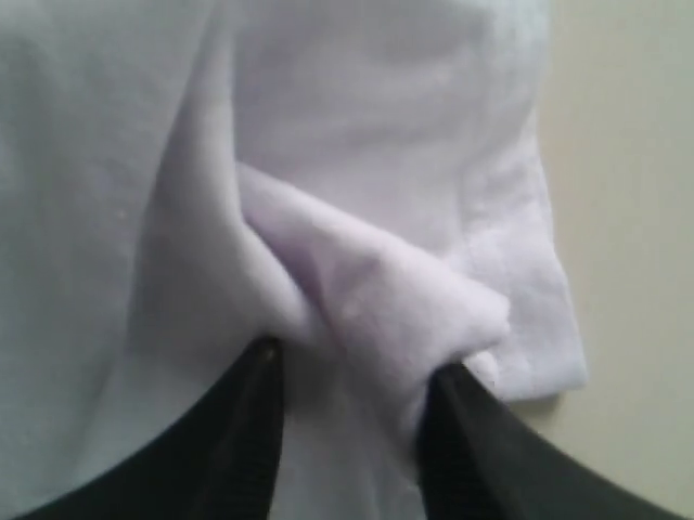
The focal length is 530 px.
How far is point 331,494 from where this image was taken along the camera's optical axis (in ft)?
0.416

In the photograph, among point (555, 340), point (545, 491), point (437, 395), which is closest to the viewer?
point (545, 491)

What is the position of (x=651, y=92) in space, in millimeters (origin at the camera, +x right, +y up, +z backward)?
(81, 38, -142)

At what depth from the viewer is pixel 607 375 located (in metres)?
0.139

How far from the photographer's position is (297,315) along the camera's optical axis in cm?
12.0

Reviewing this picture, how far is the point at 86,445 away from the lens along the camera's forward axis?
12.7 cm

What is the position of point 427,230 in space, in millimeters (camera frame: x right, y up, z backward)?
(21, 1, -135)

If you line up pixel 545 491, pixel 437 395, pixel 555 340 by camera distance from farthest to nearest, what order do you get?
pixel 555 340 → pixel 437 395 → pixel 545 491

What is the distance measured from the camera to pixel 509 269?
131mm

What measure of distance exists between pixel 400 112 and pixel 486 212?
34 millimetres

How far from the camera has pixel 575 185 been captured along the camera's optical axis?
0.458ft

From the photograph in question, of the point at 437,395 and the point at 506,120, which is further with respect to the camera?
the point at 506,120

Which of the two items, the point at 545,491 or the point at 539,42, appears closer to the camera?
the point at 545,491

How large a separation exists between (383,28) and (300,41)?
0.020 meters

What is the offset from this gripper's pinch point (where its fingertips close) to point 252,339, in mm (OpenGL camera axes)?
(-23, 8, -3)

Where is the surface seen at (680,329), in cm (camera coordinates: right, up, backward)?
(8.7, -2.4, -14.1)

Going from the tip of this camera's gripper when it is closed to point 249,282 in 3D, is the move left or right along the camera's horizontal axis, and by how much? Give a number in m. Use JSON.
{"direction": "left", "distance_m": 0.024}

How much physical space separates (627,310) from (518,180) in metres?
0.044

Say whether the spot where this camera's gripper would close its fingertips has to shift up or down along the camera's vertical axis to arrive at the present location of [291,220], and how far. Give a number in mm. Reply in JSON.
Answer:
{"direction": "up", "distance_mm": 36}

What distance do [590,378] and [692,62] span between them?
0.289 feet

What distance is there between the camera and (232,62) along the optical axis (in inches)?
4.95

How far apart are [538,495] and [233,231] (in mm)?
84

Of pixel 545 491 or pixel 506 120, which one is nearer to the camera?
pixel 545 491

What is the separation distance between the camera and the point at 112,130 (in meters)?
0.126

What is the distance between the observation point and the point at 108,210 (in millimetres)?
126

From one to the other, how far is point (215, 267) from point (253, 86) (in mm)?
44

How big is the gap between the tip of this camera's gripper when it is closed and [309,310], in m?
0.018
